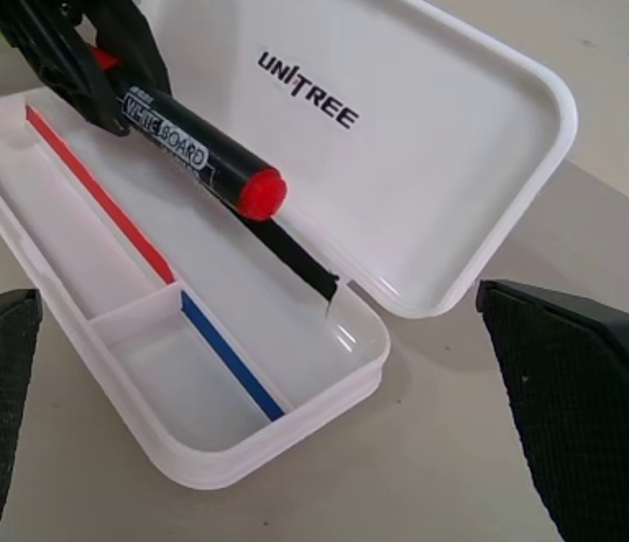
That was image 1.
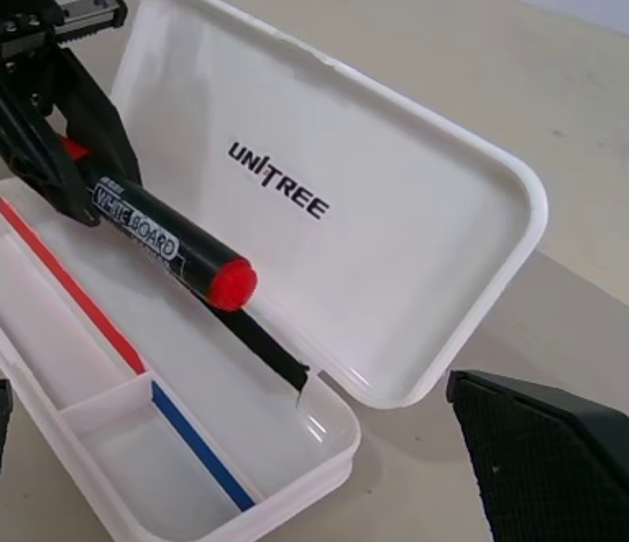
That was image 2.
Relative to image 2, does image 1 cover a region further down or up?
Down.
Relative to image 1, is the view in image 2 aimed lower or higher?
Higher.
